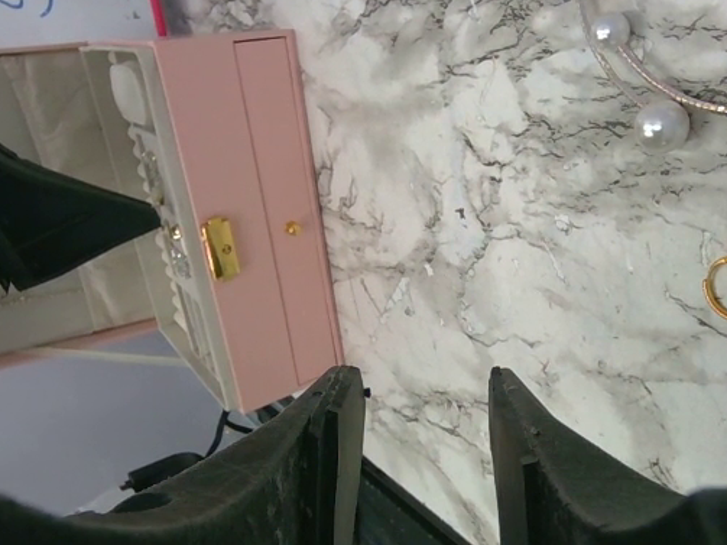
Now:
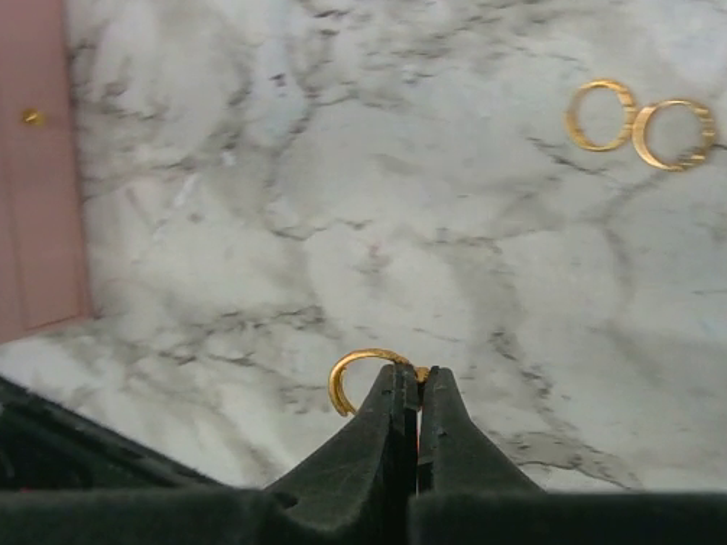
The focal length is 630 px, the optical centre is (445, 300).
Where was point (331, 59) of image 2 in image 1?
[499, 202]
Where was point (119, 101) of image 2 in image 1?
[350, 212]
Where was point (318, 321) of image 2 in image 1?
hidden
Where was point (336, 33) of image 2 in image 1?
[500, 181]
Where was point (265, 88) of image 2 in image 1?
[450, 218]
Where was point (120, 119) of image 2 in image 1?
[352, 225]
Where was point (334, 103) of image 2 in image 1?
[504, 238]
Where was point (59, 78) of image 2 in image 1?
[310, 192]
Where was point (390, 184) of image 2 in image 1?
[554, 314]
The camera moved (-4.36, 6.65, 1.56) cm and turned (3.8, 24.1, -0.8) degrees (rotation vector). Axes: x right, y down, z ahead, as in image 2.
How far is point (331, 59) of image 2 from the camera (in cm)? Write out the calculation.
Same point in image 1: (499, 202)
Lens distortion: small
With the camera's turn undone = (499, 202) rotated by (-3.8, -24.1, 0.8) degrees = (227, 240)
Parallax in y = 240 - 59 = 181 px
Pixels from centre = 240 - 300 = -60 px
Depth = (focal length × move down - pixels from centre × move ahead) / parallax = (630 × 6.65 - (-60) × 1.56) / 181 = (4189.5 - (-93.6)) / 181 = 4283.1 / 181 = 23.7 cm
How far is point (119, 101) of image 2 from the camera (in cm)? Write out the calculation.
Same point in image 1: (350, 212)
Lens distortion: small
With the camera's turn undone = (350, 212) rotated by (-3.8, -24.1, 0.8) degrees = (44, 240)
Parallax in y = 240 - 101 = 139 px
Pixels from centre = 240 - 300 = -60 px
Depth = (focal length × move down - pixels from centre × move ahead) / parallax = (630 × 6.65 - (-60) × 1.56) / 139 = (4189.5 - (-93.6)) / 139 = 4283.1 / 139 = 30.8 cm
